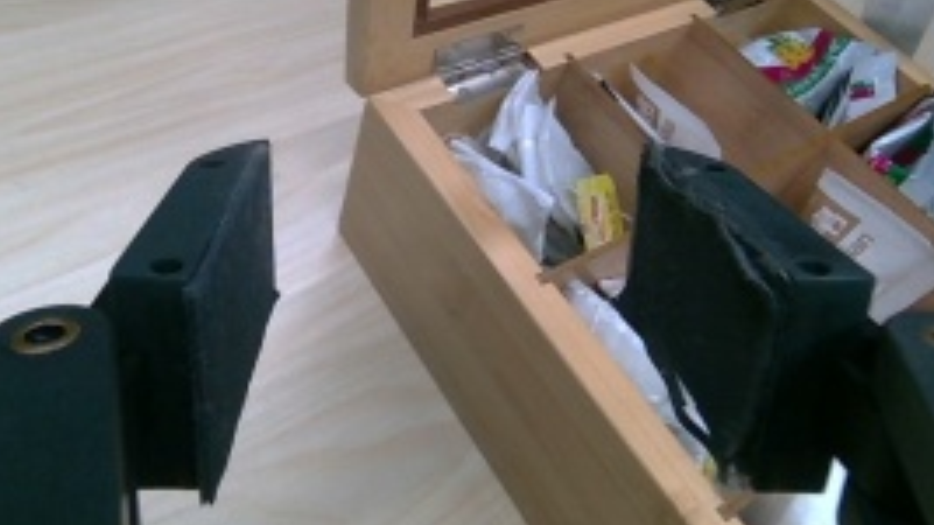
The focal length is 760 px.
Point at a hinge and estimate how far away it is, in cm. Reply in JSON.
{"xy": [480, 64], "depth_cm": 26.2}
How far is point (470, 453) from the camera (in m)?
0.250
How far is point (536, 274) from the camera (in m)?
0.209
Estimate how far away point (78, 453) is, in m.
0.056
